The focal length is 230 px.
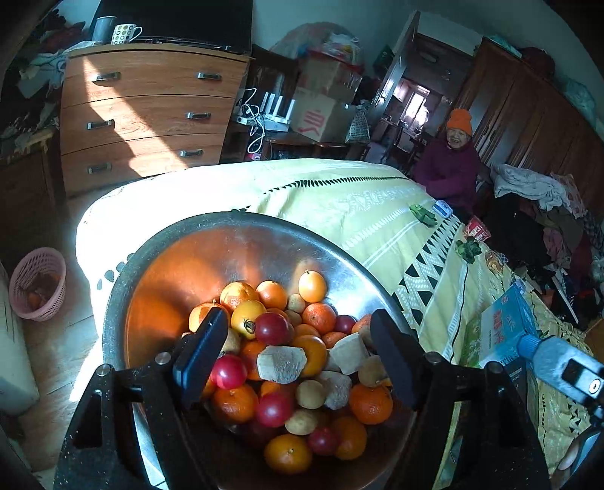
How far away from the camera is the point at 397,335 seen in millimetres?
85

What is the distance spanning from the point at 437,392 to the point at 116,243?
12.80 inches

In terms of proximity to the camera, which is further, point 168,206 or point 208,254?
point 168,206

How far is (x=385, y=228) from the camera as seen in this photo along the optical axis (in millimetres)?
528

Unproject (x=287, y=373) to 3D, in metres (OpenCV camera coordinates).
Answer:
(-0.010, 0.088, 0.152)

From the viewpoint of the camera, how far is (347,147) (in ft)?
5.998

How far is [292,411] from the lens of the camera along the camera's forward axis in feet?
0.443

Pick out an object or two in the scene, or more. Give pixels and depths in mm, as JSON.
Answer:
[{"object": "round metal bowl", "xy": [234, 241], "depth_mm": 225}, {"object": "yellow patterned bedspread", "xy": [377, 210], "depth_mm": 583}]

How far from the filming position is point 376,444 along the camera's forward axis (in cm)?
13.5

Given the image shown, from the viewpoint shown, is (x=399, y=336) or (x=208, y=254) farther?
(x=208, y=254)

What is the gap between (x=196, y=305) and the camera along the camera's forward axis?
20.0 centimetres

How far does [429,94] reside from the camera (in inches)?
129.78

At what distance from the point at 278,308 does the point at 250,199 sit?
0.219 metres

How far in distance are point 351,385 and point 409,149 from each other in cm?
460.9

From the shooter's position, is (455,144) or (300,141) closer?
(455,144)

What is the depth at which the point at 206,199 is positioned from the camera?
13.43 inches

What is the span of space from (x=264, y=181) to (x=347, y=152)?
174.9cm

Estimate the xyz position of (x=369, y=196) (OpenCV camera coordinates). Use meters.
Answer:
(0.192, -0.157, 0.627)
